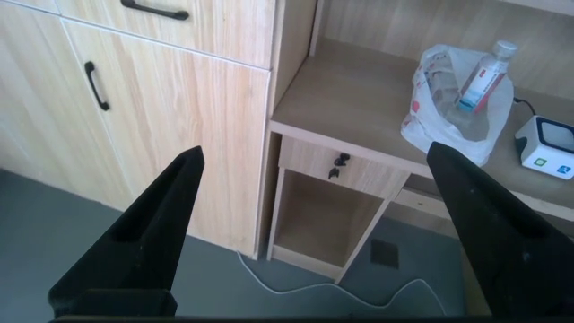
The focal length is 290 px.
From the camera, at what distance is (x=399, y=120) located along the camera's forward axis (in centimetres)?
63.1

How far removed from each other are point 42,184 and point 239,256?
82.1 centimetres

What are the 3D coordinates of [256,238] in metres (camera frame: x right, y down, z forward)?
(-0.086, 0.211, 0.913)

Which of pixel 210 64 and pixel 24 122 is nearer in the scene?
pixel 210 64

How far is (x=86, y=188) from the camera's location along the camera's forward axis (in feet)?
3.357

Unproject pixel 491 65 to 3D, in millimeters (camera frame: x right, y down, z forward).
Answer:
(389, -198, 549)

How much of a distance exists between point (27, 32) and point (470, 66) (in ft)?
3.109

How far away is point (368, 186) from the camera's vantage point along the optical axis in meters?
0.645

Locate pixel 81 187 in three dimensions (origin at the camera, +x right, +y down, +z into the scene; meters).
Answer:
(-0.712, 0.062, 1.030)

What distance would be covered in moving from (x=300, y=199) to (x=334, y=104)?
530mm

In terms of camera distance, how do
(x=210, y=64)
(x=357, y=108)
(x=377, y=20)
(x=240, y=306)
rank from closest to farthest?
(x=210, y=64) < (x=357, y=108) < (x=377, y=20) < (x=240, y=306)

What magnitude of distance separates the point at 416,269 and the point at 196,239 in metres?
0.807

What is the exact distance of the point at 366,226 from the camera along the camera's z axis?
780 millimetres

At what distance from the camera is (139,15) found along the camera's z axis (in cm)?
50.6

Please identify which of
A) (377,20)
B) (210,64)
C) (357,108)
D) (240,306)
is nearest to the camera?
(210,64)

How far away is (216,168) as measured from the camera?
0.727 meters

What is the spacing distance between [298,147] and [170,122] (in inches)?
11.53

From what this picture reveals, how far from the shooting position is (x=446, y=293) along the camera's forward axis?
103.3 cm

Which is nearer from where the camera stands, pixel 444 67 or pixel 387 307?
pixel 444 67

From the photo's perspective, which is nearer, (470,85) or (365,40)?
(470,85)

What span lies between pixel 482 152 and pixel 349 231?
601mm

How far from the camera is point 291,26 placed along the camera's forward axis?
524mm

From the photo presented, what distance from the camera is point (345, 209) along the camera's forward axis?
1.102 meters
